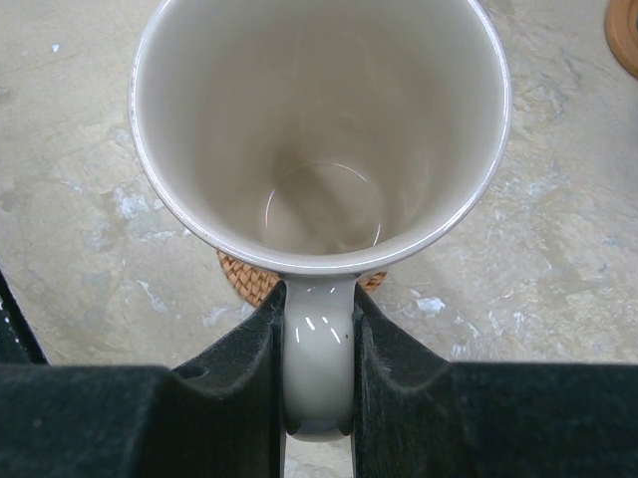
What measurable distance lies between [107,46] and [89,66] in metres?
0.018

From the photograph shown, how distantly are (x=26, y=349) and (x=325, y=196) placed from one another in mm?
195

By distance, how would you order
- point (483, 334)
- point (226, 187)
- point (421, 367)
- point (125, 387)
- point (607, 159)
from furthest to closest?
point (607, 159), point (483, 334), point (226, 187), point (421, 367), point (125, 387)

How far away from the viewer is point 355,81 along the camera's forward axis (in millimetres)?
151

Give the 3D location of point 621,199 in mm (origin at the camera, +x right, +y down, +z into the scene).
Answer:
(187, -24, 263)

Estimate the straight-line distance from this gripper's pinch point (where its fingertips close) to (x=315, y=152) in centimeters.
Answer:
8.4

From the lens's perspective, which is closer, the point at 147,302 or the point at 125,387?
the point at 125,387

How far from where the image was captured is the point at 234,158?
0.524ft

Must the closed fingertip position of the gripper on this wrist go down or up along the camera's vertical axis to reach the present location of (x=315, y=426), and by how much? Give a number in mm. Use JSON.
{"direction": "down", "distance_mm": 29}

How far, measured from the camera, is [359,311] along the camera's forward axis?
11.3cm

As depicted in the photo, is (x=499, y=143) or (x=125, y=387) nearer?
(x=125, y=387)

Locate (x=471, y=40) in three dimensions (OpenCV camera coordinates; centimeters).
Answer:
(3.8, -5.0, 10.9)

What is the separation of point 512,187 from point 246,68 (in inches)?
7.59

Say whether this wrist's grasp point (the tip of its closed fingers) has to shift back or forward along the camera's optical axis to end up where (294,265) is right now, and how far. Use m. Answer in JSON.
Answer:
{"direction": "back", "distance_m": 0.056}

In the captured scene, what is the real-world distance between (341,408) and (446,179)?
70 millimetres

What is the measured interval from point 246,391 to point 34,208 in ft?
0.869

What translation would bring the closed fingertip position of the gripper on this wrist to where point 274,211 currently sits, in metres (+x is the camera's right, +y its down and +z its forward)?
(-0.022, -0.032, 0.070)

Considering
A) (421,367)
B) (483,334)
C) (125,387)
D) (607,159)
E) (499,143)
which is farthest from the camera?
(607,159)

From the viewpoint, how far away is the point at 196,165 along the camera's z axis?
126 millimetres

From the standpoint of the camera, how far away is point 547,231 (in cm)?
26.0

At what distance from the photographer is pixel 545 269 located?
0.255 meters

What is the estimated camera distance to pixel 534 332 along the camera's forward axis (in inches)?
9.75

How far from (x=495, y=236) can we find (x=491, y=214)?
14 millimetres

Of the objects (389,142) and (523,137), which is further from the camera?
(523,137)

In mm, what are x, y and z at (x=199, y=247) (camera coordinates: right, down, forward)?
(-72, 5, 262)

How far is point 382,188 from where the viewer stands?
0.652ft

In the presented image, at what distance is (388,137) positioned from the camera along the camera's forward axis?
16.6 cm
